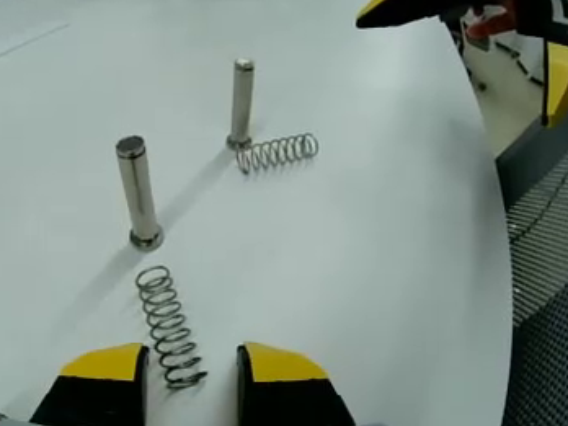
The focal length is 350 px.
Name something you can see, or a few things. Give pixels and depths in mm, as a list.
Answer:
- loose spring [170, 325]: 133 mm

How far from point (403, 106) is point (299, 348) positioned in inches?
9.86

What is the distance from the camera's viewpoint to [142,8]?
451 millimetres

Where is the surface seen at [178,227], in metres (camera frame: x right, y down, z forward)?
(-0.053, 0.008, 0.169)

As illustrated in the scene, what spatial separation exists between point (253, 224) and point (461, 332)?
0.125 meters

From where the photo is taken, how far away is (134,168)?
0.401ft

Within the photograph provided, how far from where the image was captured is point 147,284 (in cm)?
14.3

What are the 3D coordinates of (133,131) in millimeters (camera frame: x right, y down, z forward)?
(-104, -57, 219)

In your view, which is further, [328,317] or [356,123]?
[356,123]

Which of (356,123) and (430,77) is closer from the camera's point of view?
(356,123)

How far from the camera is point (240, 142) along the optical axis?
219 millimetres

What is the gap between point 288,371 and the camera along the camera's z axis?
96 millimetres

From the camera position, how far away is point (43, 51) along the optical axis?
313 millimetres

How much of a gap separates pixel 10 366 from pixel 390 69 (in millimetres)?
428

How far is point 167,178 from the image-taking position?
19.2 cm

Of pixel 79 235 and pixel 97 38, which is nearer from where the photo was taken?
pixel 79 235

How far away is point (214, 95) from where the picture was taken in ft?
0.873

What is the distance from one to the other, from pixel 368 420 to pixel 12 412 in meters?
0.142
